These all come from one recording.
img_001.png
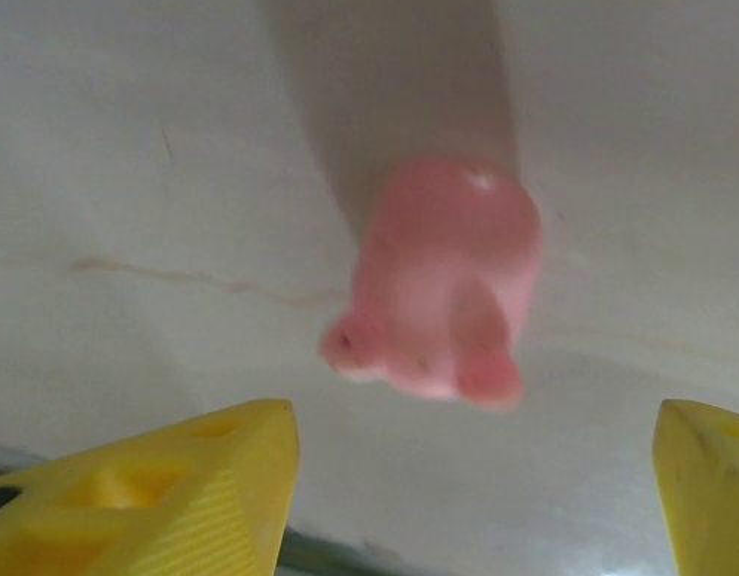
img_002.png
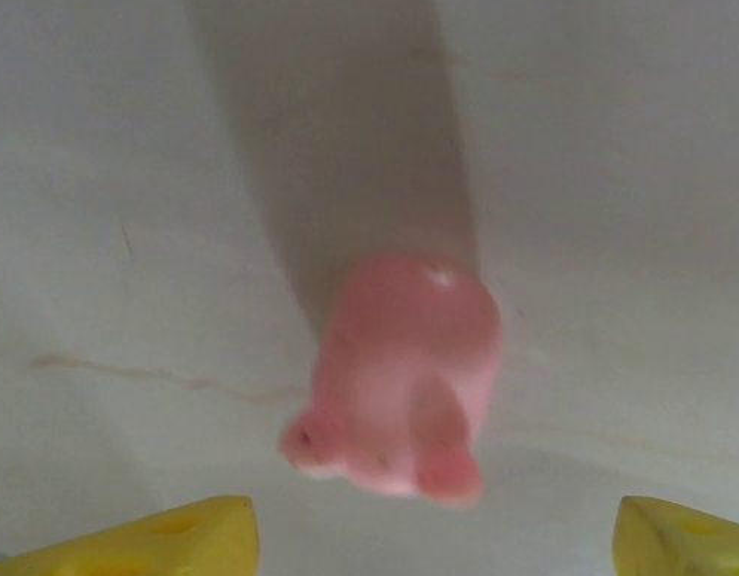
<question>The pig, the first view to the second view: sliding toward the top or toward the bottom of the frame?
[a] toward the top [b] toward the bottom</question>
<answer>[b] toward the bottom</answer>
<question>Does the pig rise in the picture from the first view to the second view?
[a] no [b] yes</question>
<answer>[a] no</answer>
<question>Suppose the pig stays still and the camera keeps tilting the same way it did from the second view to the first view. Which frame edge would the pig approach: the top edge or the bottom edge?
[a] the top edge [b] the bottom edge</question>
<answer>[a] the top edge</answer>
